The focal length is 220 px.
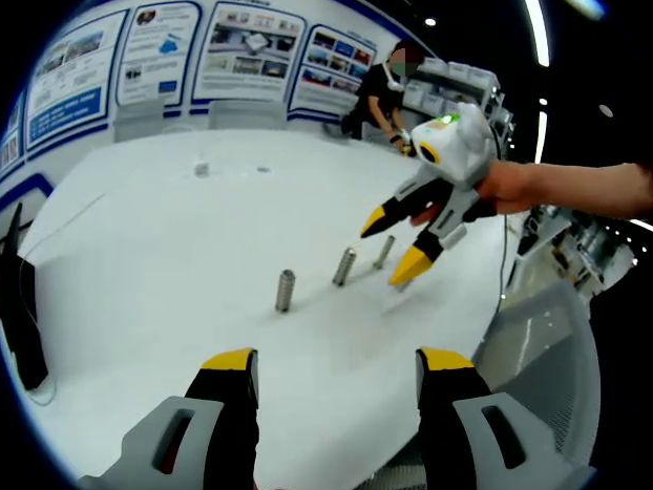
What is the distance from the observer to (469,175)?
6.86 inches

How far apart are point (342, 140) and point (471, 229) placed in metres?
0.793

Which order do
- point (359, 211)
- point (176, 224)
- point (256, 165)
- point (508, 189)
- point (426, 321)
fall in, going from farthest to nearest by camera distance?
point (256, 165)
point (359, 211)
point (176, 224)
point (426, 321)
point (508, 189)

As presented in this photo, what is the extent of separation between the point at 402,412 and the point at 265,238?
0.295 m

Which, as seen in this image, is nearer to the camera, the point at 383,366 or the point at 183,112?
the point at 383,366

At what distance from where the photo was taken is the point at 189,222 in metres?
0.312

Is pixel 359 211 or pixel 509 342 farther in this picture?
pixel 359 211

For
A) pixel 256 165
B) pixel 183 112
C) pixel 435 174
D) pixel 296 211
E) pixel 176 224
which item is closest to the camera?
pixel 435 174

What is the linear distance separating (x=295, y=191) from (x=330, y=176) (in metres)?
0.172

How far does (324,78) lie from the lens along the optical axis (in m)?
1.963

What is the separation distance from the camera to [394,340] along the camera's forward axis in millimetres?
239

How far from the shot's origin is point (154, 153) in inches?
20.29

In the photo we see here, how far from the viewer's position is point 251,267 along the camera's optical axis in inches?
10.94

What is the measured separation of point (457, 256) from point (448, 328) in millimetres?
233

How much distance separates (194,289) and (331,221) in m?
0.269

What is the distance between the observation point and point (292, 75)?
1767 millimetres

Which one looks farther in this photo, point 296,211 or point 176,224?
point 296,211

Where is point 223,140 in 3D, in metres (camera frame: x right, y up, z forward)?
(-0.402, 0.406, 0.728)

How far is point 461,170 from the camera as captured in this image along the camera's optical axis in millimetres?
174

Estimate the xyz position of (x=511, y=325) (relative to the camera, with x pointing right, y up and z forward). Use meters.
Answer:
(0.323, -0.141, 0.269)

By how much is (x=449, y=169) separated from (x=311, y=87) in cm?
243.9

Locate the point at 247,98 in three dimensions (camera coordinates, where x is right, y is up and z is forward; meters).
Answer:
(-0.773, 1.415, 1.709)

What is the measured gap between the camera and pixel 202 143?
662mm
